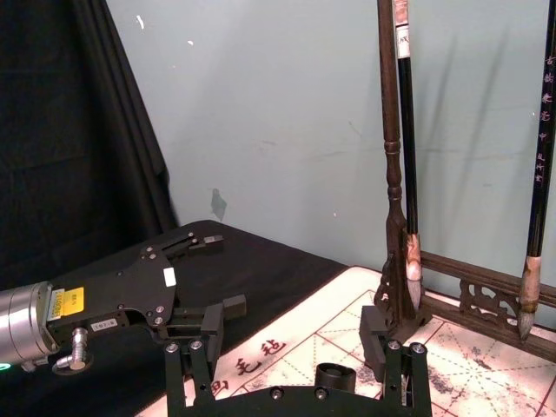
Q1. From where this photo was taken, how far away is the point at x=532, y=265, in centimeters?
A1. The point at x=532, y=265 sits about 22.0 centimeters away.

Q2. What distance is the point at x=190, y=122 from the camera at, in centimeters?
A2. Somewhere near 71.0 centimeters.

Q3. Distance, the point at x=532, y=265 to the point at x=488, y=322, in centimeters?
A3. Just about 7.5 centimeters.

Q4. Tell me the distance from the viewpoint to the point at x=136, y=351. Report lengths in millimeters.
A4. That's 406 millimeters.

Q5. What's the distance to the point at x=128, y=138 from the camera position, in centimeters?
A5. Approximately 81.2 centimeters.

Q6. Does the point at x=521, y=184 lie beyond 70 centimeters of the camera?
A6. No

